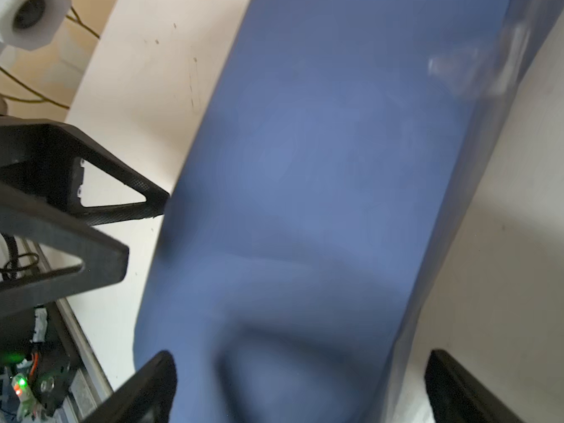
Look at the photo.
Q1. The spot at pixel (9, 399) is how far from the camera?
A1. About 35 centimeters

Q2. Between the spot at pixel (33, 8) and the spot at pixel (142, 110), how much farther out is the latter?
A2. About 20 centimeters

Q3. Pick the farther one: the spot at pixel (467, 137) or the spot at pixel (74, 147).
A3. The spot at pixel (74, 147)

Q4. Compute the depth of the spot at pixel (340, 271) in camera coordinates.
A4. About 9 centimeters

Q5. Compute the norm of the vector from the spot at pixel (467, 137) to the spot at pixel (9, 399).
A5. About 50 centimeters

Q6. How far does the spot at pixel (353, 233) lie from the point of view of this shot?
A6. About 9 centimeters

